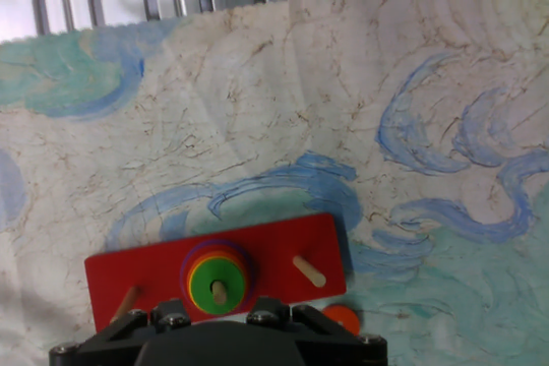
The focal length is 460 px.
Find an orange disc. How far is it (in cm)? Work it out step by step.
Location: (347, 314)
Endpoints: (328, 306), (359, 326)
Apparent size = sqrt((359 - 328)**2 + (326 - 306)**2) = 37 px
Real size ~ 2.7 cm
Depth = focal length * real size / apparent size = 460 * 2.7 / 37 = 33.6 cm
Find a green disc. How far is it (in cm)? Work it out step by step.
Location: (218, 269)
Endpoints: (197, 266), (236, 305)
Apparent size = sqrt((236 - 197)**2 + (305 - 266)**2) = 55 px
Real size ~ 3.4 cm
Depth = focal length * real size / apparent size = 460 * 3.4 / 55 = 28.4 cm
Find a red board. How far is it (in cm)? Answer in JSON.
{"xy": [143, 267], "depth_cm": 32.2}
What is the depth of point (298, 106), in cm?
33.9
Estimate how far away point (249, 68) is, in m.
0.338
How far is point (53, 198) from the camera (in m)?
0.330
